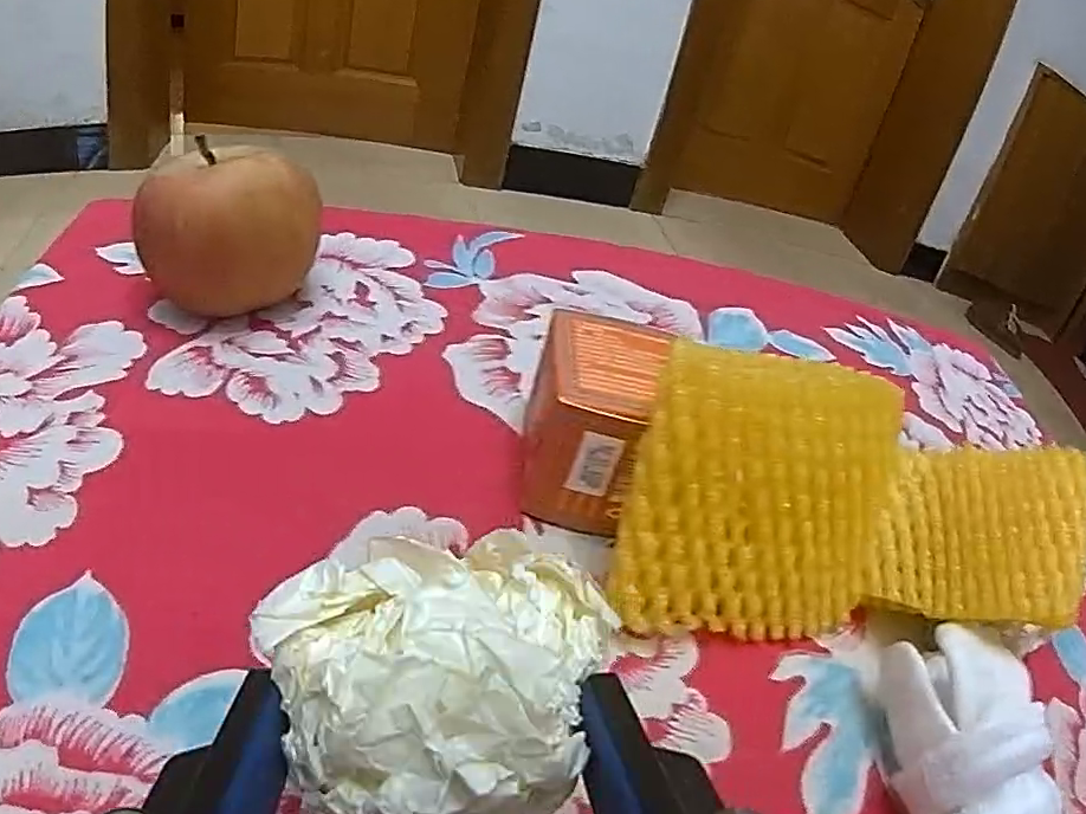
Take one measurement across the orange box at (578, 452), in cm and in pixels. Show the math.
True span ≈ 6.3 cm
Edge pixels: (558, 524), (615, 320)
Apparent span = √((615 - 558)² + (524 - 320)²) = 212 px
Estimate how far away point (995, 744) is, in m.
0.13
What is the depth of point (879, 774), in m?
0.17
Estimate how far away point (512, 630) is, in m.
0.11
